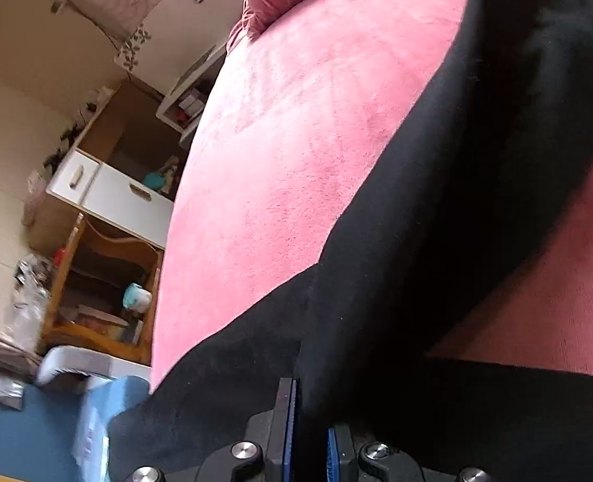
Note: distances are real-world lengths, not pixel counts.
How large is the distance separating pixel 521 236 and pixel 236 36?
50.13 inches

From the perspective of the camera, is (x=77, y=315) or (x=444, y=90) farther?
(x=77, y=315)

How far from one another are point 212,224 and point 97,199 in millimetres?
1154

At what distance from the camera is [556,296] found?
10.6cm

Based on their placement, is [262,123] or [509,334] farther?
[262,123]

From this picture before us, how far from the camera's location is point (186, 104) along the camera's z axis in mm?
1475

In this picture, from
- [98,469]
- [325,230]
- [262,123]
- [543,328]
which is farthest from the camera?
[98,469]

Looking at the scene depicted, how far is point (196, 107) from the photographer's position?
149.2 centimetres

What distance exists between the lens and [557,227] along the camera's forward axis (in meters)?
0.116

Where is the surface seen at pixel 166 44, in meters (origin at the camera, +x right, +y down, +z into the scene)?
(-0.668, -1.072, 1.367)

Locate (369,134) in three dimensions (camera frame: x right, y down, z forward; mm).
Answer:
(57, -88, 247)

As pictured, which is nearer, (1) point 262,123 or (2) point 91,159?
(1) point 262,123

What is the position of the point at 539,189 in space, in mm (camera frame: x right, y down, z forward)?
(119, -32, 126)

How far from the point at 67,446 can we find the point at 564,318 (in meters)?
1.331

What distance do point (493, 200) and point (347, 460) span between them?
13.4 cm

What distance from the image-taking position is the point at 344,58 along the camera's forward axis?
35.2cm

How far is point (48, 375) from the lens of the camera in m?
0.699

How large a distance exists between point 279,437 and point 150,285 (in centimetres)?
129.4

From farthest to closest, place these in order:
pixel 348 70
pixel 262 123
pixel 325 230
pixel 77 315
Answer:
pixel 77 315, pixel 262 123, pixel 348 70, pixel 325 230

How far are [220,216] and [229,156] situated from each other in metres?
0.111

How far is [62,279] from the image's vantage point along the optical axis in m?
0.907

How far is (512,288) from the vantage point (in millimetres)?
121

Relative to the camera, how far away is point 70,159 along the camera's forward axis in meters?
1.152
